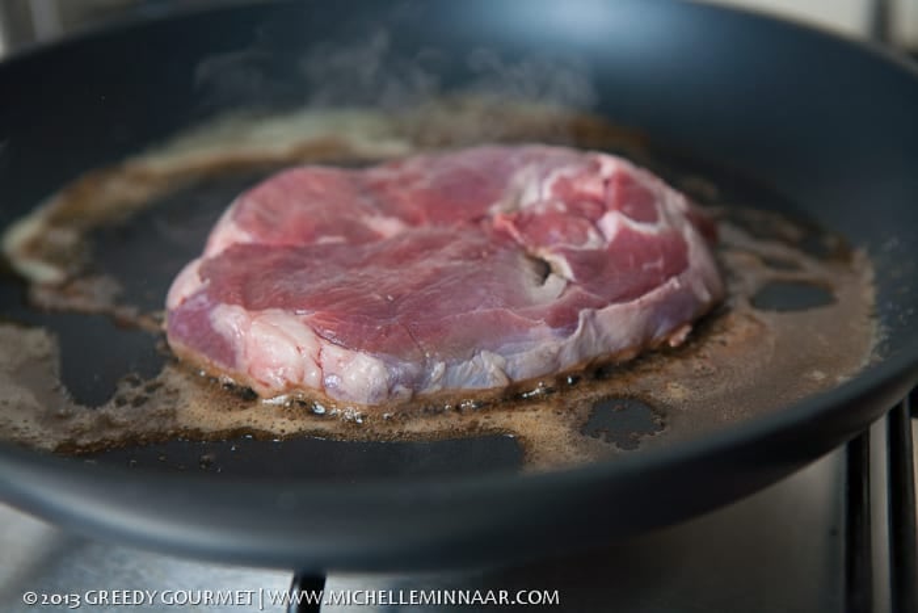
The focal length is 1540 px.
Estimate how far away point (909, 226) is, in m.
0.466
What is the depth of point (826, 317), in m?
0.446
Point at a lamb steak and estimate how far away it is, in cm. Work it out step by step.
Position in the image: (442, 276)
Endpoints: (167, 303), (714, 236)
Apparent size = sqrt((714 - 167)^2 + (303 - 236)^2) = 551 px
True size ≈ 15.5 cm
Distance from the camera = focal length * true size / apparent size = 1540 * 15.5 / 551 = 43.3 cm
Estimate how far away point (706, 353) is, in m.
0.433
